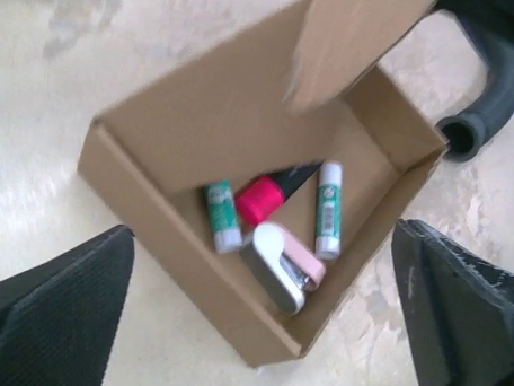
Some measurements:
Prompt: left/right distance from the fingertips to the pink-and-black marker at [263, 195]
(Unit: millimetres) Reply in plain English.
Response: The lateral offset of the pink-and-black marker at [263, 195] from the gripper fingertips is 17 millimetres to the left.

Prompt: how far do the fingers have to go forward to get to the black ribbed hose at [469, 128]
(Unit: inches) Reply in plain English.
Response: The approach-axis offset between the TCP and the black ribbed hose at [469, 128] is 11.1 inches.

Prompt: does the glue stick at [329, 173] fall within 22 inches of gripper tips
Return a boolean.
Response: True

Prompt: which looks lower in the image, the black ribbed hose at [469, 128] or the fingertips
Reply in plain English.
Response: In the image, the fingertips appear lower than the black ribbed hose at [469, 128].

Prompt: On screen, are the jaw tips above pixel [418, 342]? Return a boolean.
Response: True.

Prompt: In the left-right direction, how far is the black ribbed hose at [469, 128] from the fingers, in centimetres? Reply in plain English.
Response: The lateral offset of the black ribbed hose at [469, 128] from the gripper fingertips is 19.5 centimetres to the right.

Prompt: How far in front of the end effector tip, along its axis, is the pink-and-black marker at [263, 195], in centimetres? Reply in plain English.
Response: Depth-wise, along the approach, the pink-and-black marker at [263, 195] lies in front of the fingers by 14.2 centimetres.

